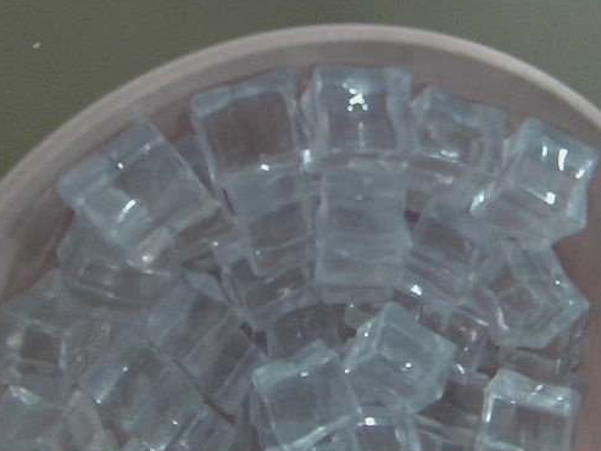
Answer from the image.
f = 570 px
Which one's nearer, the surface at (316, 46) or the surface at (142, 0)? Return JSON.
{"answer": "surface at (316, 46)"}
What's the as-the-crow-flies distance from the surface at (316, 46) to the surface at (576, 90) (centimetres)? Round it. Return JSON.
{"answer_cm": 17}
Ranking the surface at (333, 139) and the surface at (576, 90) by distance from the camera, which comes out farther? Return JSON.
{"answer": "surface at (576, 90)"}
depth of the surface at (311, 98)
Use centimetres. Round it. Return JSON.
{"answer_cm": 13}
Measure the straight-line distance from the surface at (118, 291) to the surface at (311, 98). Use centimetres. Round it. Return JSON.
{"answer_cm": 7}
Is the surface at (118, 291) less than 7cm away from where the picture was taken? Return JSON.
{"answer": false}
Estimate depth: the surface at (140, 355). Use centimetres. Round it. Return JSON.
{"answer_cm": 15}
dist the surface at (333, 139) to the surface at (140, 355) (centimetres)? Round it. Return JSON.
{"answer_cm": 8}
